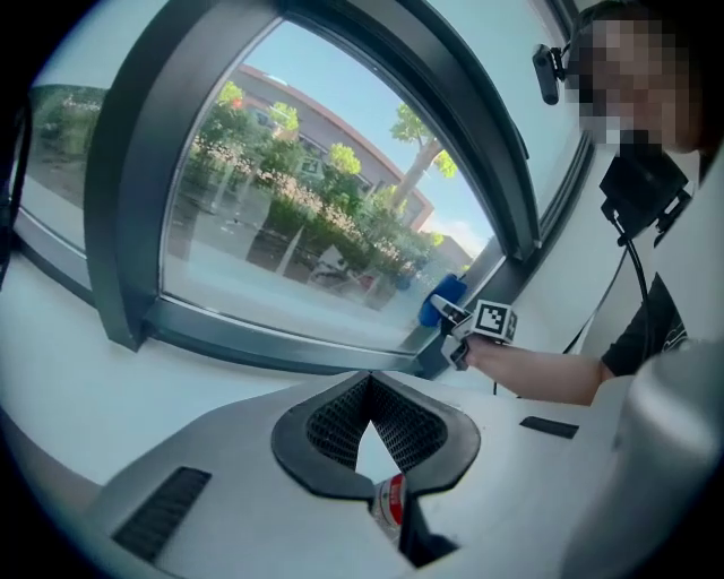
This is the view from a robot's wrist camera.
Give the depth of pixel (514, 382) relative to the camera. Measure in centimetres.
Around 21.7 cm.
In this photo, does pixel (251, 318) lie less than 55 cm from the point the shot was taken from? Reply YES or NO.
YES
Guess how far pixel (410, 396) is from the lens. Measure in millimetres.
I'd say 74 mm.
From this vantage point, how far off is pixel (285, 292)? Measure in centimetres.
About 37.7 cm from the camera.
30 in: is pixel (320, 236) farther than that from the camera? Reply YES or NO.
NO
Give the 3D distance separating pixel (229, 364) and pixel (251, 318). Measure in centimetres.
Just about 11.8 cm.
